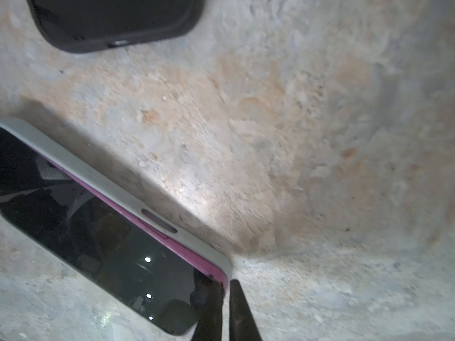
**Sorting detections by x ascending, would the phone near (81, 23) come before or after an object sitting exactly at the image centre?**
before

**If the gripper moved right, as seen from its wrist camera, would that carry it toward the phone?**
no

